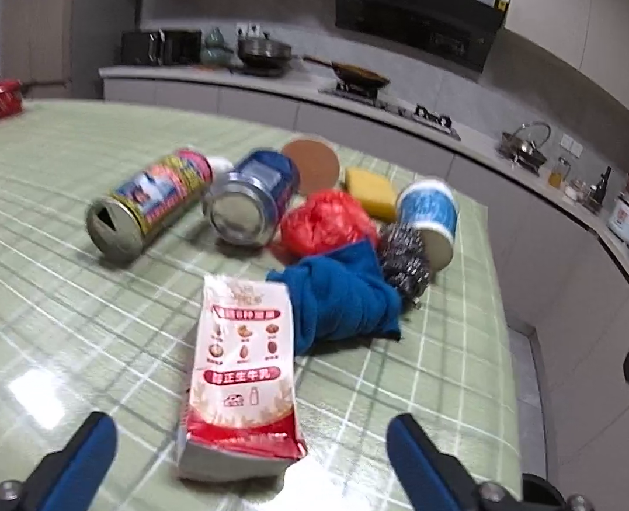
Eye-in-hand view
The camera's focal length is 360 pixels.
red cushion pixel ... Red cushion not visible.
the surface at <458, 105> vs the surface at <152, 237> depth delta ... 1.637 meters.
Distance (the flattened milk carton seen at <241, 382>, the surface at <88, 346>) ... 0.104 meters.
